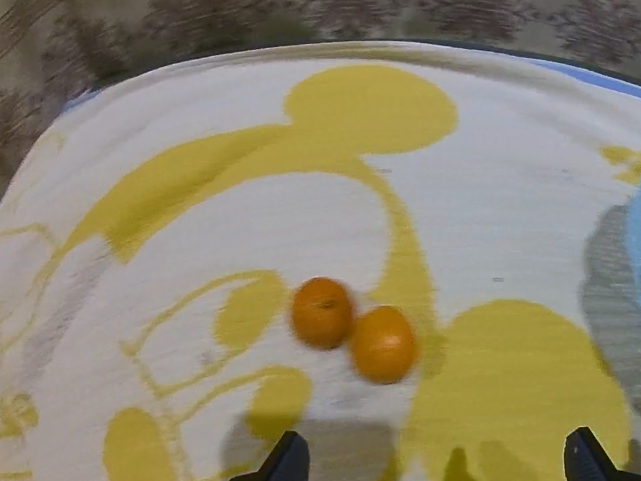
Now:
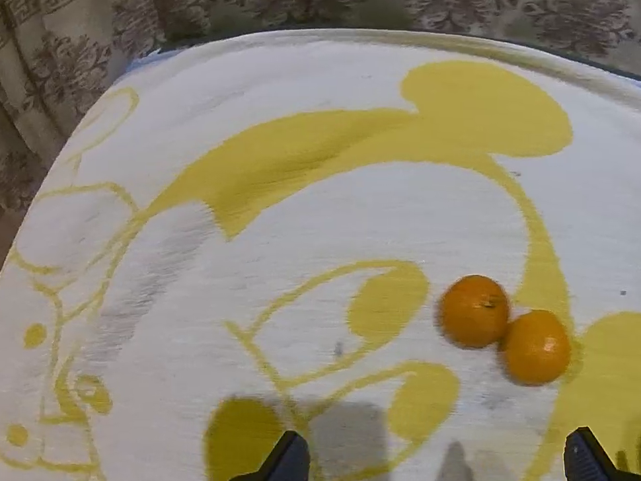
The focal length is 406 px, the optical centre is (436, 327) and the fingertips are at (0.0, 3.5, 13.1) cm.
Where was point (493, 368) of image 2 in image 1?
[346, 368]
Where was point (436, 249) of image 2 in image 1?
[297, 256]
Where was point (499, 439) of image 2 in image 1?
[354, 438]
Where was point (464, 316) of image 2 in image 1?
[307, 318]
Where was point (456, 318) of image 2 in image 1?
[302, 321]
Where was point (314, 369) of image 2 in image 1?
[186, 377]
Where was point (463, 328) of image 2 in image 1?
[308, 330]
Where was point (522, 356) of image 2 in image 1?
[364, 354]
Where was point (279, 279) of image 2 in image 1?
[161, 298]
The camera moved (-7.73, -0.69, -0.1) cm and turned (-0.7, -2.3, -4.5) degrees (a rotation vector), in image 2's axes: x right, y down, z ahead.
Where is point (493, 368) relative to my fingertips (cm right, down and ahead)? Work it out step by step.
Same point in image 1: (346, 368)
Lens distortion: small
With the camera's turn undone = (346, 368) rotated by (0.7, 2.3, 4.5) degrees = (360, 356)
Parallax in x = 360 − 493 = -133 px
Pixels from centre = 360 − 436 = -76 px
Depth = (focal length × move right − pixels from centre × move ahead) ÷ parallax = (406 × (-7.73) − (-76) × (-0.1)) ÷ (-133) = (-3138.38 − 7.6) ÷ (-133) = -3145.98 ÷ (-133) = 23.7 cm
Right of the camera = (x − centre x) × depth ÷ focal length = (493 − 436) × 23.7 ÷ 406 = 3.3 cm
Down from the camera = (y − centre y) × depth ÷ focal length = (368 − 327) × 23.7 ÷ 406 = 2.4 cm
From the fingertips = (right, down, depth) − fingertips = (3.3, 2.4, 23.7) − (0.0, 3.5, 13.1) = (3.3, -1.1, 10.6) cm
Between the fingers? no
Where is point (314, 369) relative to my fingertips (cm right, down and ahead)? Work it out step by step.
Same point in image 1: (186, 377)
Lens distortion: too large to triangulate
Estimated depth ≈ 21.8 cm
Right of the camera ≈ -6.7 cm
Down from the camera ≈ 2.3 cm
From the fingertips = (right, down, depth) − fingertips = (-6.7, 2.3, 21.8) − (0.0, 3.5, 13.1) = (-6.7, -1.2, 8.7) cm
Between the fingers? no
